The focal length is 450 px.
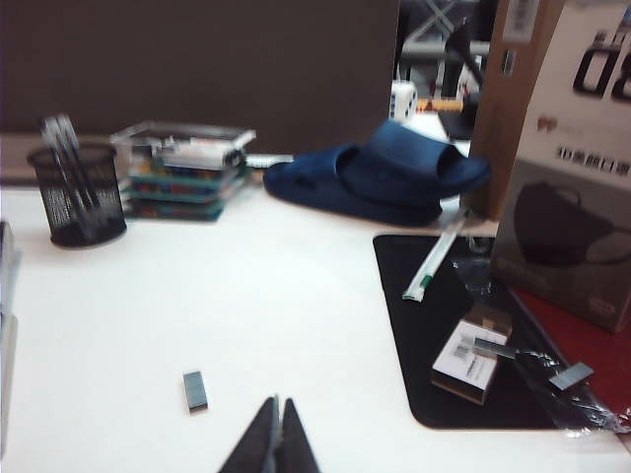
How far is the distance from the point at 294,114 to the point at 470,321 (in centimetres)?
48.8

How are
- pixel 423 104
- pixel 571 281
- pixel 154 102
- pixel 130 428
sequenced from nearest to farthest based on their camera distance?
pixel 130 428 < pixel 571 281 < pixel 154 102 < pixel 423 104

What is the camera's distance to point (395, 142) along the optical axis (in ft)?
1.87

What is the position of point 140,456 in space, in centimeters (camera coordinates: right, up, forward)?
(-11.1, -13.6, 27.6)

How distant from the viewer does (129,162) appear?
0.62m

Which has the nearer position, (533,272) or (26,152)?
(533,272)

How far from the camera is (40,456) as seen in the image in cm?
27.4

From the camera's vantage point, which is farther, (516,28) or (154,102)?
(154,102)

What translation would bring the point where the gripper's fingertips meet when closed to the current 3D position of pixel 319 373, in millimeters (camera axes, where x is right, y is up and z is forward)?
(8, -69, 247)

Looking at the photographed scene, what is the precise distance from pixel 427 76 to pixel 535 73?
3.58 meters

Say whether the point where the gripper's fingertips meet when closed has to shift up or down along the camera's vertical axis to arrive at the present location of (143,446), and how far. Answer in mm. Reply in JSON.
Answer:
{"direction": "down", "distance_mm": 96}

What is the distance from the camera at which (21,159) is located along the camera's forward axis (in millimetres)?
739

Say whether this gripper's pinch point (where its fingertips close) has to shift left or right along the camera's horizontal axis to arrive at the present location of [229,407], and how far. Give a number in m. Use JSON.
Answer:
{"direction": "left", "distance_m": 0.055}

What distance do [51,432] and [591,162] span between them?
17.17 inches

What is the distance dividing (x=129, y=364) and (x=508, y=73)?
1.700 feet

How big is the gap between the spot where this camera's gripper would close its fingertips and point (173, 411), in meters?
0.25

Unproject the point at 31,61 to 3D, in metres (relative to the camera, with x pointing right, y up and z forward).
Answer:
(-0.453, 0.271, 0.701)

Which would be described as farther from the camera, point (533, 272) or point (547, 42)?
point (547, 42)

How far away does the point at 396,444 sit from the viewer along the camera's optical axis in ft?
0.95

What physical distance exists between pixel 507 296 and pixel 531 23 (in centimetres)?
31.2

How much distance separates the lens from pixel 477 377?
31.7 centimetres

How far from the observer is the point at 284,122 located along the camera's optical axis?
74.9cm

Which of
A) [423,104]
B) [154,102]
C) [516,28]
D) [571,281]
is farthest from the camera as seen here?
[423,104]

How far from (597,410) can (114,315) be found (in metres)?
0.39

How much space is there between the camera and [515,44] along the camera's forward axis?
532 millimetres

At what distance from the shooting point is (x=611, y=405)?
31.2cm

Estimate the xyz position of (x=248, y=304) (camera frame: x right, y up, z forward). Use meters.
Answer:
(-0.068, -0.065, 0.422)
